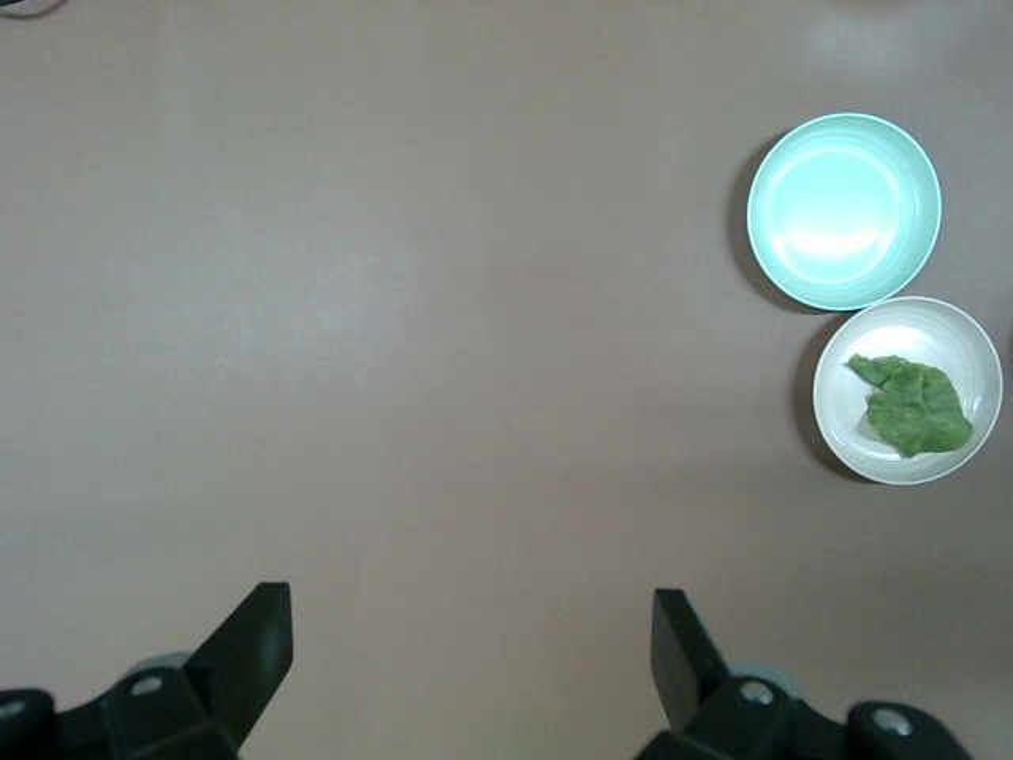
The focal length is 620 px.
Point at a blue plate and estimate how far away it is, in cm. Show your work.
Pixel: (846, 201)
Edges: (844, 114), (844, 309)
Size in the image = 309 - 114 = 195 px
Physical size: about 19.7 cm
Depth = focal length * physical size / size in the image = 620 * 19.7 / 195 = 62.6 cm
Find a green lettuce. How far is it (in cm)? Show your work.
Pixel: (915, 412)
Edges: (888, 357), (933, 451)
Size in the image = sqrt((933 - 888)^2 + (451 - 357)^2) = 104 px
Physical size: about 11.1 cm
Depth = focal length * physical size / size in the image = 620 * 11.1 / 104 = 66.2 cm
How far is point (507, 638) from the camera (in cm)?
69.0
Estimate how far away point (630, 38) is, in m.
0.635
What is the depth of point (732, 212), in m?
0.648
